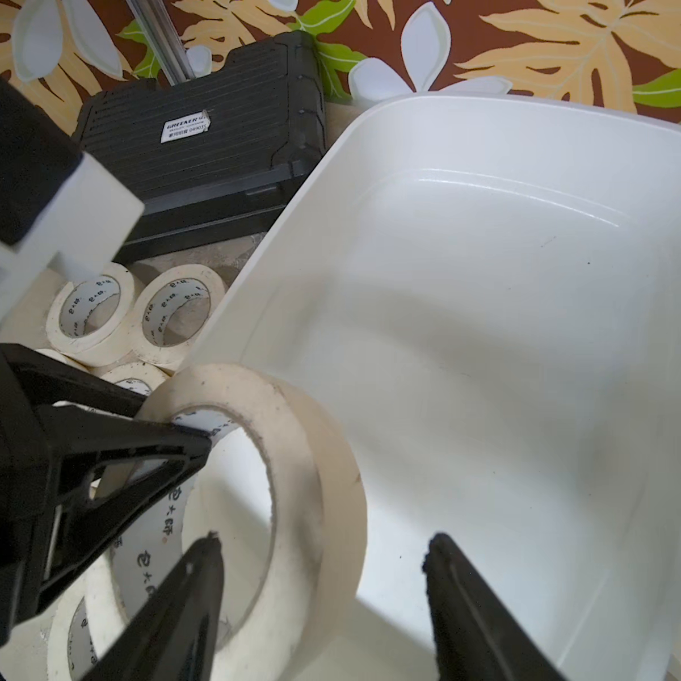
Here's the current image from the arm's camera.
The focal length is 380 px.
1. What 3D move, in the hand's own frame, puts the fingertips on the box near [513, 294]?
right 18.3 cm, down 3.8 cm, forward 28.4 cm
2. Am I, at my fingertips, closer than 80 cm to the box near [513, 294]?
yes
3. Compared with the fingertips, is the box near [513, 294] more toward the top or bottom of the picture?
top
